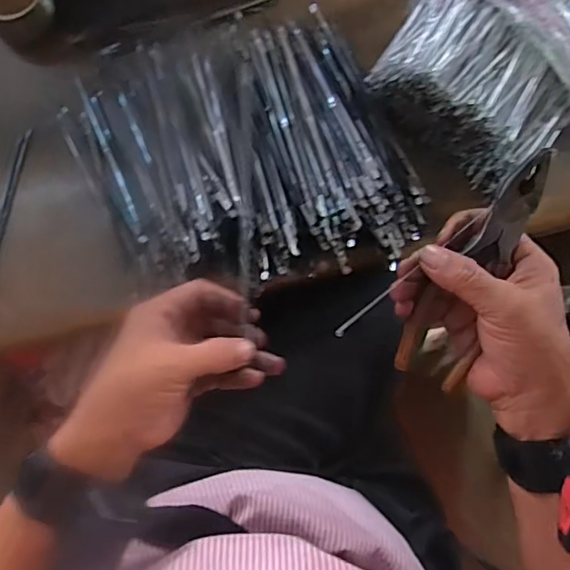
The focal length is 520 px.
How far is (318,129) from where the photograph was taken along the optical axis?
45.9cm

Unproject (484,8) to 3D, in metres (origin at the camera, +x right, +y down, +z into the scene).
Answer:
(0.166, -0.231, 0.452)

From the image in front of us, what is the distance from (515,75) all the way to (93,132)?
1.240ft

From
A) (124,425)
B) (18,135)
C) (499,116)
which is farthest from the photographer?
(18,135)

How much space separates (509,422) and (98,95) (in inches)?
17.60

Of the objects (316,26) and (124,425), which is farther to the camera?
(316,26)

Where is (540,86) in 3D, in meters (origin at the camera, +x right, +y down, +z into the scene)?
(0.218, -0.170, 0.464)

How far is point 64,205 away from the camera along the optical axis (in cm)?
49.0

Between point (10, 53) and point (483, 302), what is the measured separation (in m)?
0.50

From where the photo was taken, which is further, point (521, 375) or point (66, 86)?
point (66, 86)

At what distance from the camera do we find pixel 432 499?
502 mm

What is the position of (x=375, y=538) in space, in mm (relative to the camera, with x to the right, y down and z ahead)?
(67, 191, 390)

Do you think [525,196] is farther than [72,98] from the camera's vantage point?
No

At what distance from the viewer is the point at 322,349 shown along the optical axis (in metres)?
0.48

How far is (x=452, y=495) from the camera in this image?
777 mm

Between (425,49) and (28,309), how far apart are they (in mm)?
420

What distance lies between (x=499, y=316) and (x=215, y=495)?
0.23 m

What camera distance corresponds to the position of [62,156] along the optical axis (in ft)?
1.62

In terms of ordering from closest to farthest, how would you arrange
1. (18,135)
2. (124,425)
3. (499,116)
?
(124,425) → (499,116) → (18,135)

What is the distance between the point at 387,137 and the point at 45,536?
416 mm

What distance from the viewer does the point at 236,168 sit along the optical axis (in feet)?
1.47

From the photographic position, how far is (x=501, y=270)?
0.32 m

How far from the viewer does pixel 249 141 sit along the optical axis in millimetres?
453
